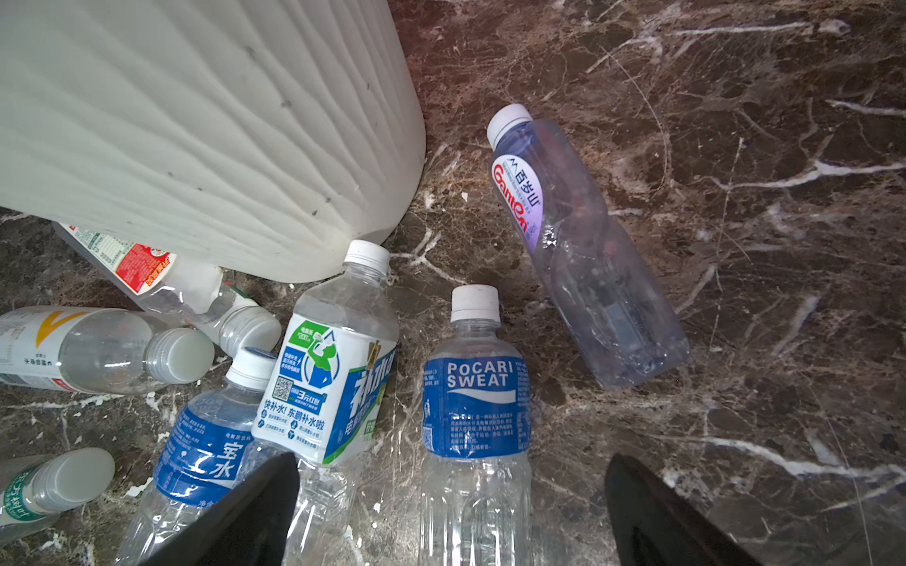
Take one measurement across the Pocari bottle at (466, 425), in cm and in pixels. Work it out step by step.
Actual span ≈ 5.9 cm
Endpoints: (423, 425), (530, 425)
Span in the image = 530 - 423 = 107 px
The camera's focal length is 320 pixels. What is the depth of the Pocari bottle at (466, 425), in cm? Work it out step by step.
Depth = focal length * actual span / span in the image = 320 * 5.9 / 107 = 17.6 cm
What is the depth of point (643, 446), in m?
0.195
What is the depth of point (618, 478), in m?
0.083
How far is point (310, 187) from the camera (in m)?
0.175
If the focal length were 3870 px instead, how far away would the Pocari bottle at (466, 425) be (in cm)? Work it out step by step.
Depth = focal length * actual span / span in the image = 3870 * 5.9 / 107 = 213.4 cm
